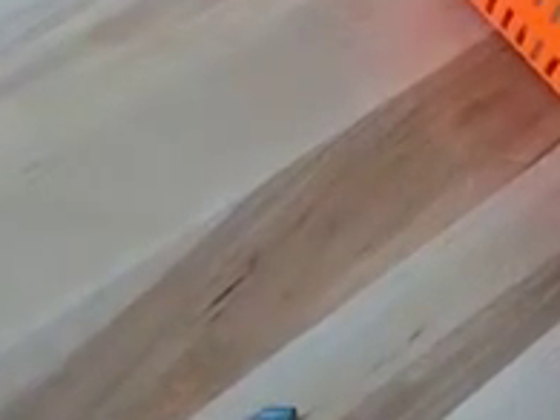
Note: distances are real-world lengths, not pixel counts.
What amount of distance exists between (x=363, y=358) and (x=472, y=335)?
0.04 meters

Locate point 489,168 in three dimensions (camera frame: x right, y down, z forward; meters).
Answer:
(0.068, -0.013, 0.296)

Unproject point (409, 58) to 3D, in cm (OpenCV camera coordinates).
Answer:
(4.3, -4.9, 30.8)

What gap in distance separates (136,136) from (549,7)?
12.9cm

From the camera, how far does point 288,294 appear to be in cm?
27.4

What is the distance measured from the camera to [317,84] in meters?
0.30

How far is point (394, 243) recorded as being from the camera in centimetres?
28.3

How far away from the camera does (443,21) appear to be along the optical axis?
0.32 m

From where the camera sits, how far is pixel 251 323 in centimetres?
27.0

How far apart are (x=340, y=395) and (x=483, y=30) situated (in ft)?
0.44

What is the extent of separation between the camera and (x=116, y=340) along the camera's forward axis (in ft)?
0.87

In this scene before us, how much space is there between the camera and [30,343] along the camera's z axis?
263 millimetres

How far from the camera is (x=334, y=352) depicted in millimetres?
269

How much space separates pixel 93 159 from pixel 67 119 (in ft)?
0.05

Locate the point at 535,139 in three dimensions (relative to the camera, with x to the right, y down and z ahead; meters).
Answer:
(0.084, -0.023, 0.302)

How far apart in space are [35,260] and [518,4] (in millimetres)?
162

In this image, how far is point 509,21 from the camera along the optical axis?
0.30 m
